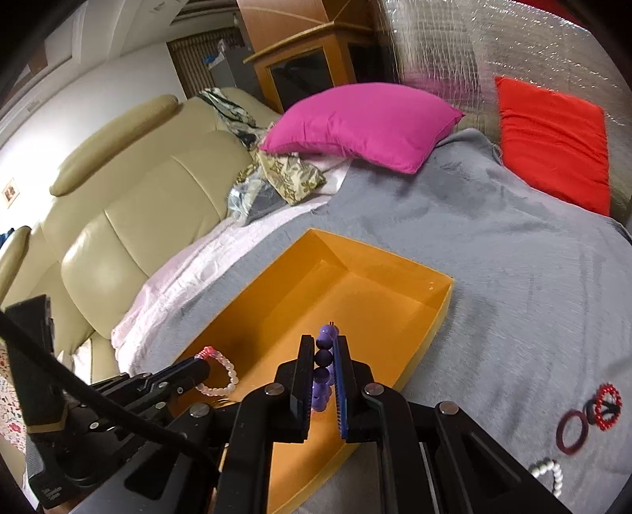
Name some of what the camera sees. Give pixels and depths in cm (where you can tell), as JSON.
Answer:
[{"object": "grey blanket", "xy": [513, 257], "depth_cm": 27.7}, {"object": "red beaded ring", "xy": [606, 401]}, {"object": "dark red ring", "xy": [571, 431]}]

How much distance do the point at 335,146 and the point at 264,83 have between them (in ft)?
2.23

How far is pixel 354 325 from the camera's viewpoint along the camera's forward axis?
0.911ft

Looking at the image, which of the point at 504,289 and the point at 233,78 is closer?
the point at 504,289

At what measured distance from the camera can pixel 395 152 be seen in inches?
12.93

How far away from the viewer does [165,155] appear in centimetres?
52.2

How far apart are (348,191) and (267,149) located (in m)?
0.23

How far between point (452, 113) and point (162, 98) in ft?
2.83

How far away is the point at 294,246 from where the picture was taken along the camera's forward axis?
12.42 inches

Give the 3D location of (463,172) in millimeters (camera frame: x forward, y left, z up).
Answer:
(382, -279, 207)

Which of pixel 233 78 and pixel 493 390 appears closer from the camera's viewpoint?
pixel 493 390

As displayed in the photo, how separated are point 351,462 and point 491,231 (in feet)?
1.26

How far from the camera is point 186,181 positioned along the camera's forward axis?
533 millimetres

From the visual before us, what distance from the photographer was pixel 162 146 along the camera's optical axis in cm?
52.5

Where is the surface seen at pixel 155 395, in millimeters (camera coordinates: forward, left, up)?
(121, 110, -78)

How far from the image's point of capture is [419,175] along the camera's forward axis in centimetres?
41.9

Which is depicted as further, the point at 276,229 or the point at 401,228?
the point at 276,229

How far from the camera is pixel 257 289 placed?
29.7 cm
